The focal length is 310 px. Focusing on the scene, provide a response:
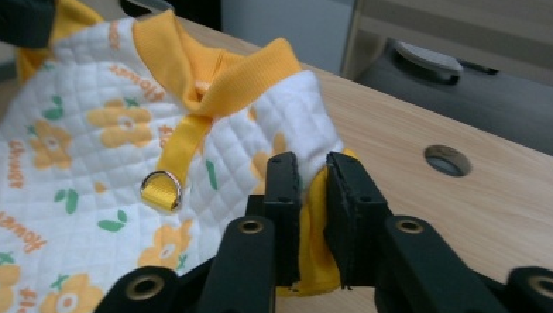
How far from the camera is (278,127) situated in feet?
0.372

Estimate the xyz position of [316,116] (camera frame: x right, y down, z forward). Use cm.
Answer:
(1.4, -1.4, 11.0)

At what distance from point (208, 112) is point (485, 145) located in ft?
1.085

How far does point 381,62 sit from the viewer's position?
1713 mm

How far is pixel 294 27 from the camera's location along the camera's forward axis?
1438 millimetres

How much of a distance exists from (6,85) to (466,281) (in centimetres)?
32.7

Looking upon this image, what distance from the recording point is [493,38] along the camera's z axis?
3.496ft

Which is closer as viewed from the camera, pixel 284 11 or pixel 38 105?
pixel 38 105

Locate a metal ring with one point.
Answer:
(161, 185)

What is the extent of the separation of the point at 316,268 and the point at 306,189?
2.4 cm

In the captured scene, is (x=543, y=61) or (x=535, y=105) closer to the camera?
(x=543, y=61)

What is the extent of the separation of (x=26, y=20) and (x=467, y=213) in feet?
1.091

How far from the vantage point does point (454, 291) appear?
49 mm

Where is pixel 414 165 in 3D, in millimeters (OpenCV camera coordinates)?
(141, 9, 311)

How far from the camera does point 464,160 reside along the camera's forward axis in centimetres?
32.1

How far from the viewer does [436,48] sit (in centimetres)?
118.4

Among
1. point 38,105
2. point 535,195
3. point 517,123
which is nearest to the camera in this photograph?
point 38,105

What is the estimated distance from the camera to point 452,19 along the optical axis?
3.620ft
